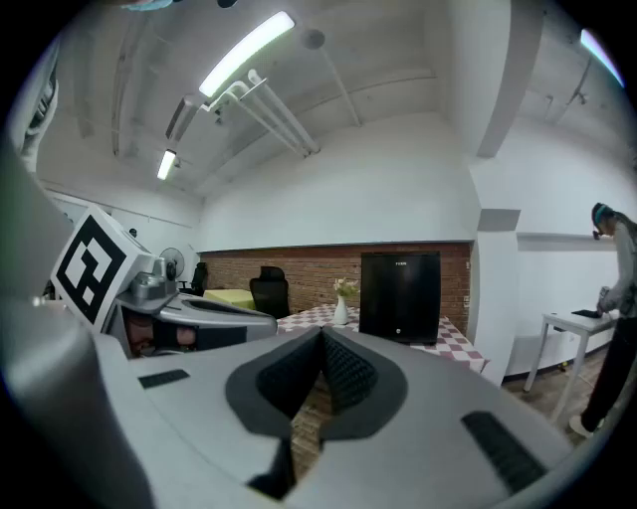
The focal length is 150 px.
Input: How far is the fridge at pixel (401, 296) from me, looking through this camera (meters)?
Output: 0.694 m
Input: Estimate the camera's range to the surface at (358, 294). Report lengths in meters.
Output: 1.511 m
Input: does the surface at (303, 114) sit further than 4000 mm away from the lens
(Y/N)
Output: N
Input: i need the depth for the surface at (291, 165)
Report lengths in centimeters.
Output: 214.2 cm
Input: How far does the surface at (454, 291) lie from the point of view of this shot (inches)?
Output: 43.8 in
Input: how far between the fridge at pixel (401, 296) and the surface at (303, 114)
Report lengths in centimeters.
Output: 239.7 cm
